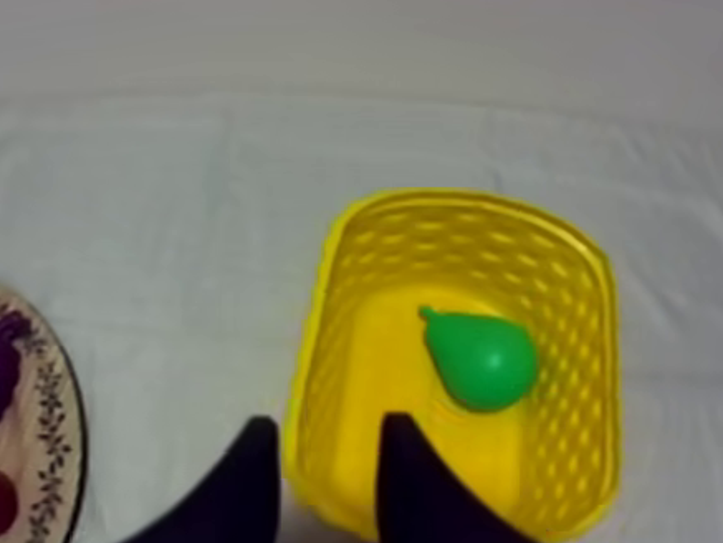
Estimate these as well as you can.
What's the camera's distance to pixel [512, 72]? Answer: 21.6 in
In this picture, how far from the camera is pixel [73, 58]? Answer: 20.8 in
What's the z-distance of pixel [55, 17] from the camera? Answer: 19.5 in
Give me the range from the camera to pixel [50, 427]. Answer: 15.2 in
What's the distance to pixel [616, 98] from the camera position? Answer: 22.1 in
